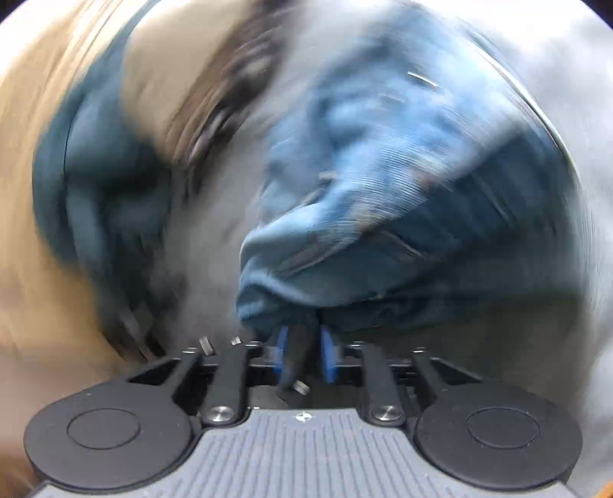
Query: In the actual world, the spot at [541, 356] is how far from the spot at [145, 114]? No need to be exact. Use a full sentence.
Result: In the real scene, the spot at [541, 356] and the spot at [145, 114] are separated by 0.66 m, point to point.
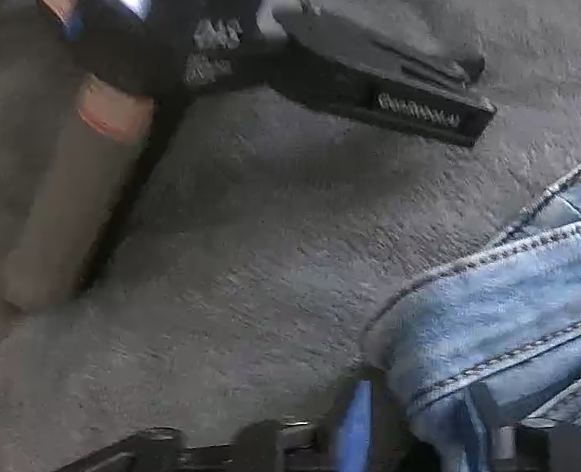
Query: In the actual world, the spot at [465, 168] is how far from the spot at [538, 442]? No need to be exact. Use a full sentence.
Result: In the real scene, the spot at [465, 168] and the spot at [538, 442] are separated by 0.15 m, point to point.
